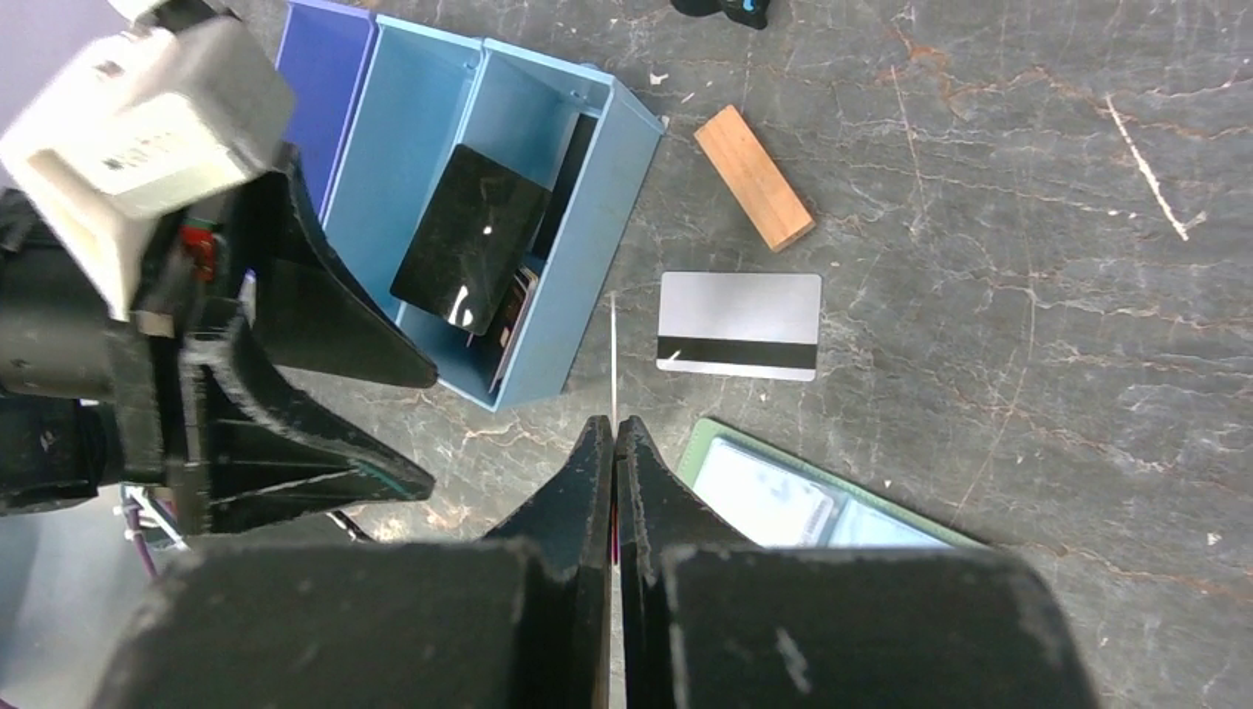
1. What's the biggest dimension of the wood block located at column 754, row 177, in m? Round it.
About 0.08 metres.
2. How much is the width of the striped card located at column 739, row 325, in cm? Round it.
That'd be about 5 centimetres.
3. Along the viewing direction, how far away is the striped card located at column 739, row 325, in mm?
Its depth is about 335 millimetres.
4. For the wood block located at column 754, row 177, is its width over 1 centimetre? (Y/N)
Y
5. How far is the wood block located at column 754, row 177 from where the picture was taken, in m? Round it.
Looks like 0.32 metres.
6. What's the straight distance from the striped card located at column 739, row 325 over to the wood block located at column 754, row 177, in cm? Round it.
approx 8 centimetres
